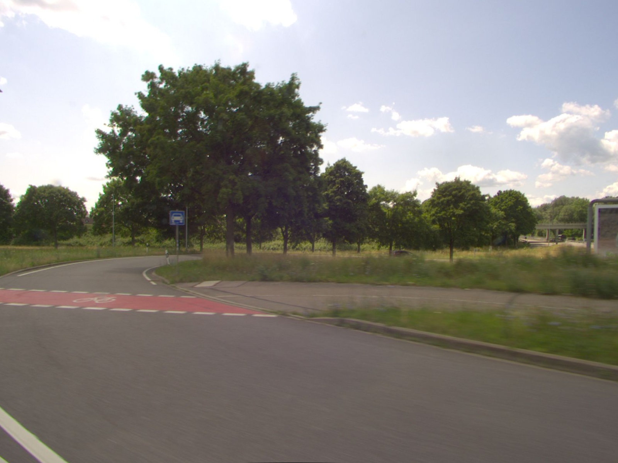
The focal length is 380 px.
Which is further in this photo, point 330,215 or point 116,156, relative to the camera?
point 330,215

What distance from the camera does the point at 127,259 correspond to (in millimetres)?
31221

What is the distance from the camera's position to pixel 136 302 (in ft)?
32.8

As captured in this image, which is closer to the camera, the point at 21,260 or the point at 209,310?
the point at 209,310

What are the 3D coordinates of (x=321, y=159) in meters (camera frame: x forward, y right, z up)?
(26.72, 0.84, 4.85)

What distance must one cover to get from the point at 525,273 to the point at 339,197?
127ft

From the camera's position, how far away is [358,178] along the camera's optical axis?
52.8m

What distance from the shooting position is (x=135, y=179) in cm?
2411

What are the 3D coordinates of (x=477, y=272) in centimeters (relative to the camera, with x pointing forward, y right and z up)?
(1255, 545, -129)

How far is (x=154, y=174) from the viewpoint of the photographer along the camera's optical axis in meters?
20.3

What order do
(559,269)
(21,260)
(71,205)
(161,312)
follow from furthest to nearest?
(71,205) → (21,260) → (559,269) → (161,312)

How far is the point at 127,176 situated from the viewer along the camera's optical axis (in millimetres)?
22845

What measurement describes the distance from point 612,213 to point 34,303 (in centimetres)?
4478

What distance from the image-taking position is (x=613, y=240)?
3669 centimetres

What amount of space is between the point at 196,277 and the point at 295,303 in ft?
24.2

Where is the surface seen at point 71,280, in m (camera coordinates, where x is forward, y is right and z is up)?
(14.88, -9.62, -1.90)

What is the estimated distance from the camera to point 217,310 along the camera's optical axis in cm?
917

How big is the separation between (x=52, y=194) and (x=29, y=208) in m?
3.96

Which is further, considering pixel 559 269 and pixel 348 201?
pixel 348 201

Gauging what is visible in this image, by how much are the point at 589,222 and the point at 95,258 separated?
147ft

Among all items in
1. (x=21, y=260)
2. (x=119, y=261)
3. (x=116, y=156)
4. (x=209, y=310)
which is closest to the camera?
(x=209, y=310)

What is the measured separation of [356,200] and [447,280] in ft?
134

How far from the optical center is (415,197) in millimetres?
58181
